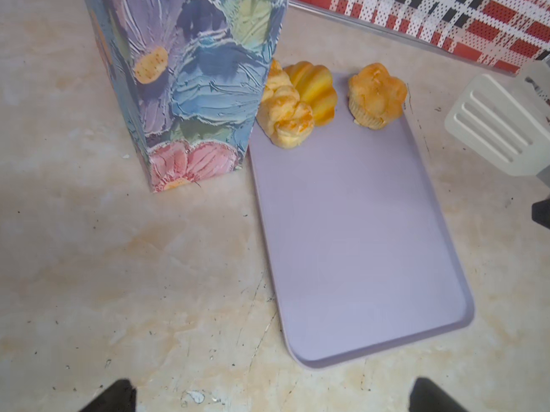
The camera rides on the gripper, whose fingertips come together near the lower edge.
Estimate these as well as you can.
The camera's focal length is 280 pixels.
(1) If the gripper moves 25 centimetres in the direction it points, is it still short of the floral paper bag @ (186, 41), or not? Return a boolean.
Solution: false
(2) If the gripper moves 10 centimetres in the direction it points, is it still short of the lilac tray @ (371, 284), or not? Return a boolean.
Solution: true
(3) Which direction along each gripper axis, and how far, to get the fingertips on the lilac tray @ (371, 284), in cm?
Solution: 12.5 centimetres to the right, 12.0 centimetres down and 22.4 centimetres forward
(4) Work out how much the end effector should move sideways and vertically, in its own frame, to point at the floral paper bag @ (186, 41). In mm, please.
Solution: 51 millimetres to the left and 109 millimetres up
